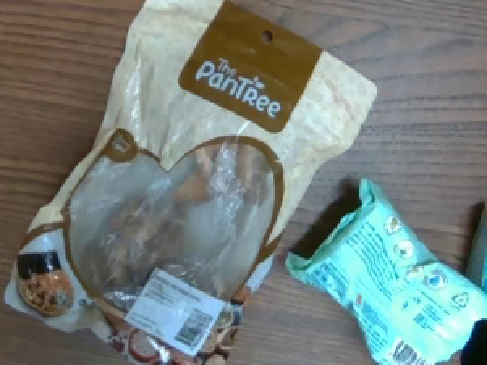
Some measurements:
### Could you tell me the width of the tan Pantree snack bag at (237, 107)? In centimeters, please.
12.9 cm.

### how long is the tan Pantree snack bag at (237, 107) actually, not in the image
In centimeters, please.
21.5 cm.

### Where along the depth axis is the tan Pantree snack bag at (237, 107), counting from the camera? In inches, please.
12.0 in.

